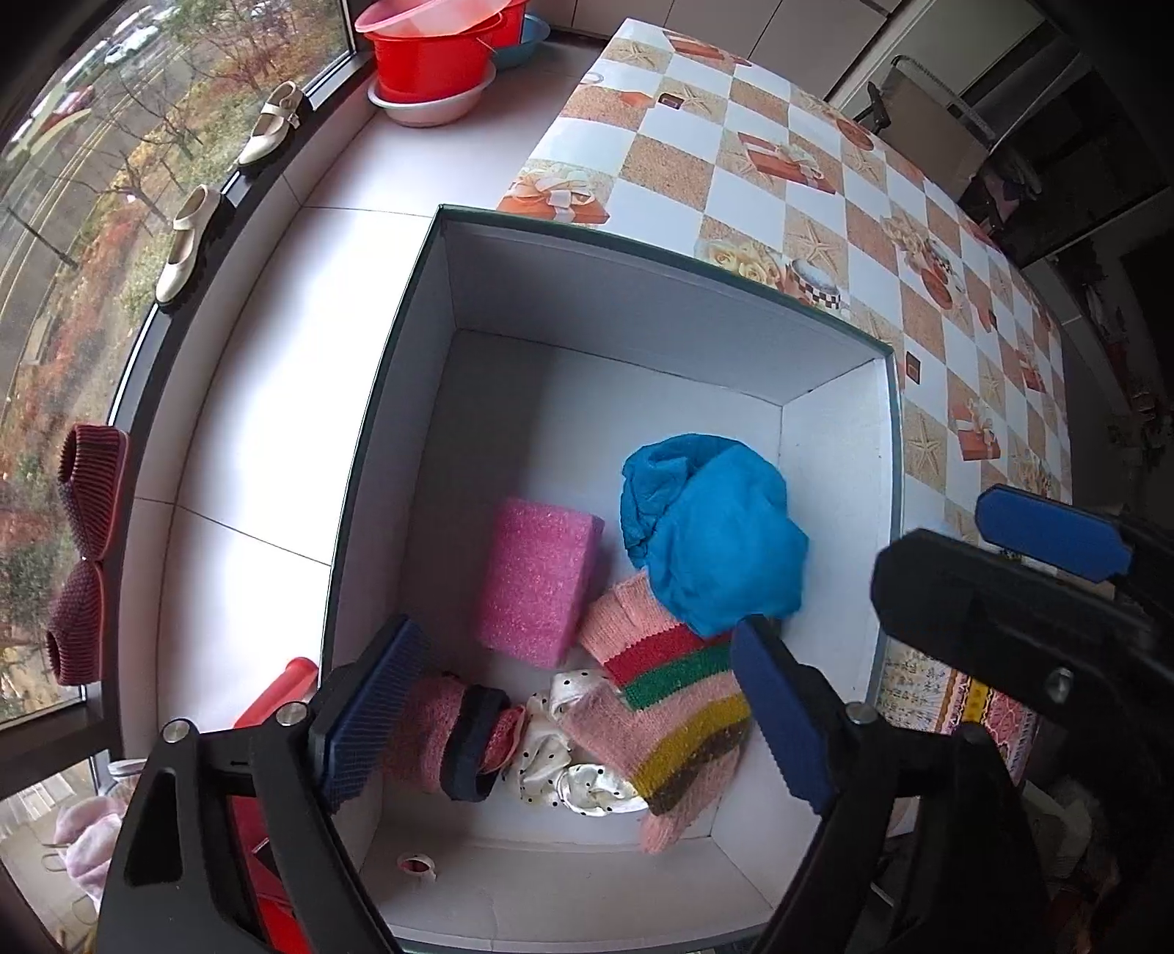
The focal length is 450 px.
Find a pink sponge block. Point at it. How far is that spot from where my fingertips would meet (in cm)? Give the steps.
Where the fingertips would meet: pixel (575, 618), depth ≈ 13.1 cm
Pink sponge block: pixel (539, 579), depth ≈ 19.4 cm
Ahead = object depth − fingertip depth = 19.4 − 13.1 = 6.3 cm
Right of the fingertips ≈ -1.6 cm
Down from the fingertips ≈ 0.0 cm
Distance = √(ahead² + right² + down²) = √(6.3² + (-1.6)² + 0.0²) = 6.5 cm
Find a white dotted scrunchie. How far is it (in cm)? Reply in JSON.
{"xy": [569, 770], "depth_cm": 18.6}
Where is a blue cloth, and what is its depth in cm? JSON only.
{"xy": [715, 531], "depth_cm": 17.3}
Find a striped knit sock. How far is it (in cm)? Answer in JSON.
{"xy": [672, 704], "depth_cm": 17.5}
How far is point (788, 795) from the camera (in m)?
0.167
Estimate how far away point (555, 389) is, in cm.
22.8
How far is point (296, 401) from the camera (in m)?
0.720
